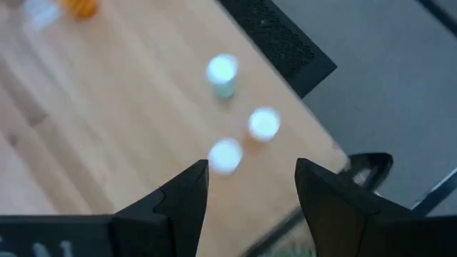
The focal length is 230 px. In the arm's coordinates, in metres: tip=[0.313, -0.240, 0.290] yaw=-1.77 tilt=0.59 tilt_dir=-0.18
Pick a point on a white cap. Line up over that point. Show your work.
White cap: at (226, 152)
Going straight down, the gripper lands at: (243, 177)
Error right in the picture ≈ -0.017 m
Error up in the picture ≈ 0.019 m
Picture right, in the arm's axes = (cos(yaw), sin(yaw)) = (cos(-1.77), sin(-1.77)) = (-0.198, -0.980)
Picture up, in the arm's axes = (-sin(yaw), cos(yaw)) = (0.980, -0.198)
Move = error right × picture right + error up × picture up = -0.017 × (-0.198, -0.980) + 0.019 × (0.980, -0.198) = (0.022, 0.013) m
Target = tip + move = (0.313, -0.240) + (0.022, 0.013) = (0.335, -0.227) m
Distance to move = √(0.022² + 0.013²) = 0.026 m
Lined up already (within 0.02 m)? 0.026 ≥ 0.02, so no
